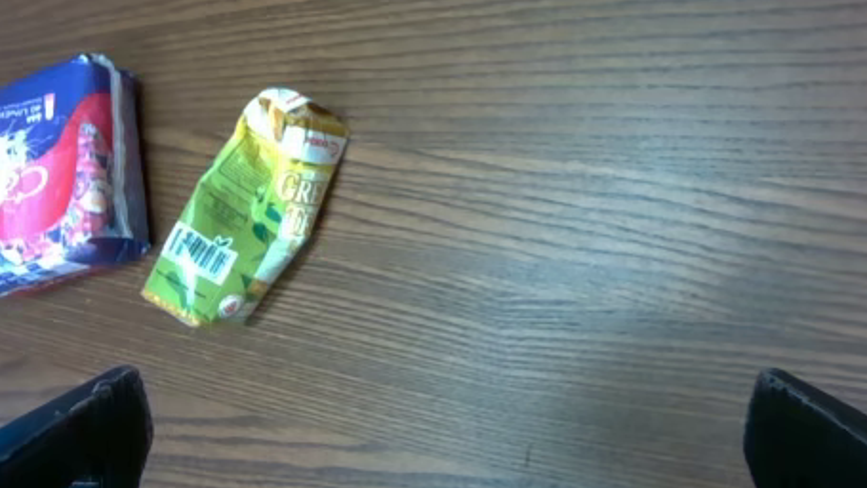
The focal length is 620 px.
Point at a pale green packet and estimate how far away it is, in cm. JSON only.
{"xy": [244, 225], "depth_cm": 33.6}
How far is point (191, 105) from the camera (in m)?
0.41
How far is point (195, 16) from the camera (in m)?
0.42
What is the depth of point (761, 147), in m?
0.31
